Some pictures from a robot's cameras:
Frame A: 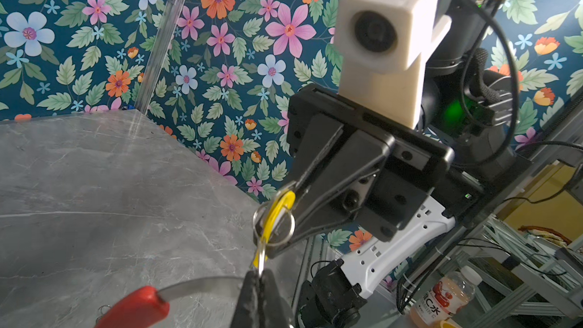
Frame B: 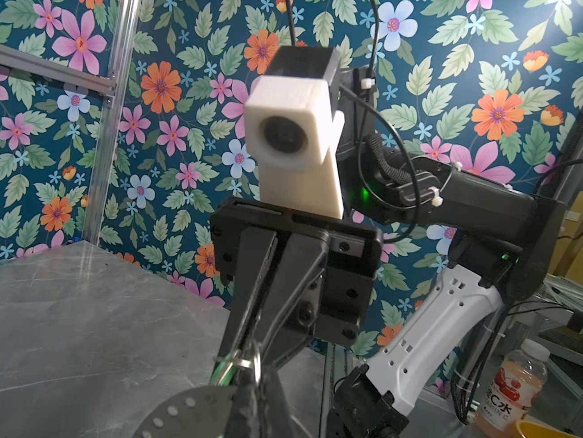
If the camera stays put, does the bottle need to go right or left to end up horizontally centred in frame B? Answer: left
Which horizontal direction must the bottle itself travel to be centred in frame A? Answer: left
